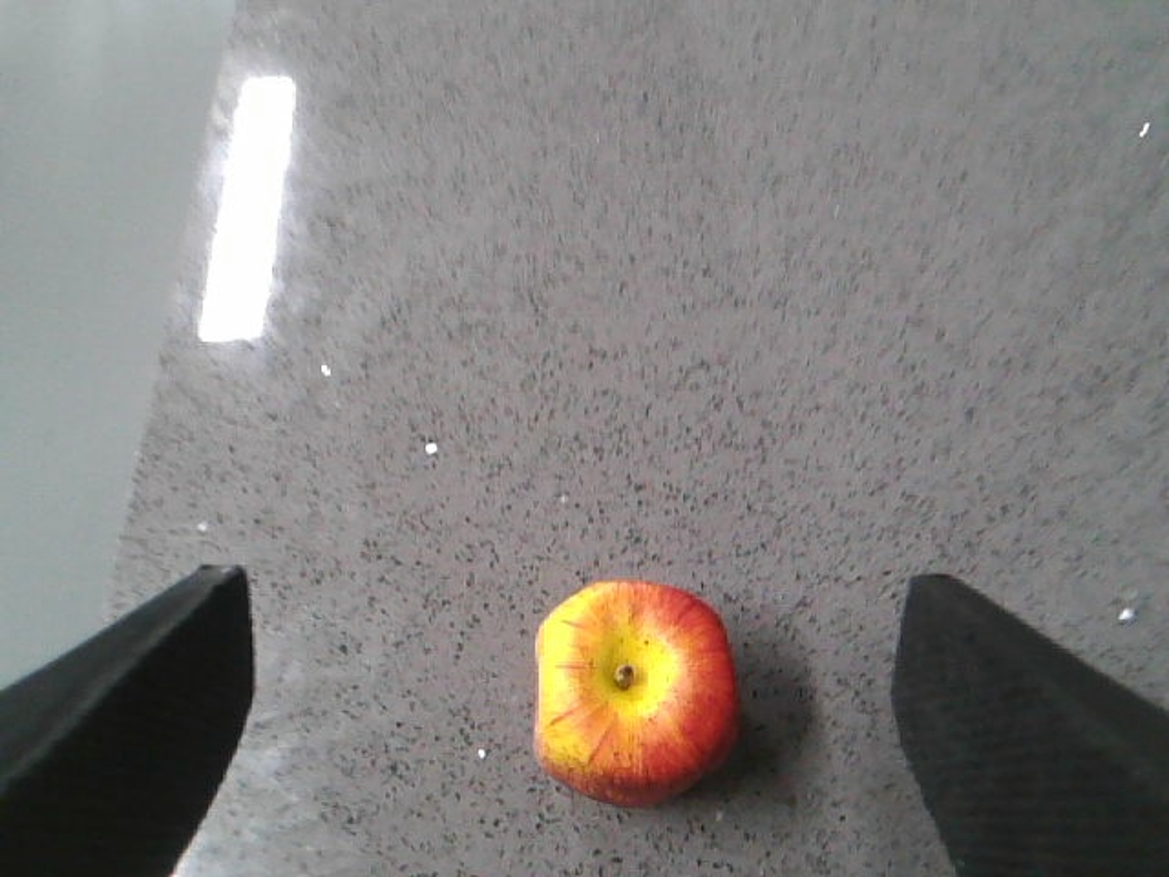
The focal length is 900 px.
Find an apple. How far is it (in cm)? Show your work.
Position in the image: (634, 689)
Edge pixels: (634, 806), (639, 582)
Span in the image = √((639 - 634)² + (806 - 582)²) = 224 px
Actual span ≈ 6.8 cm
Depth = focal length · actual span / span in the image = 900 · 6.8 / 224 = 27.3 cm
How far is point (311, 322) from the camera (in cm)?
43.0
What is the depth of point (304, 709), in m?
0.338
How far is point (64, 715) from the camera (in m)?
0.080
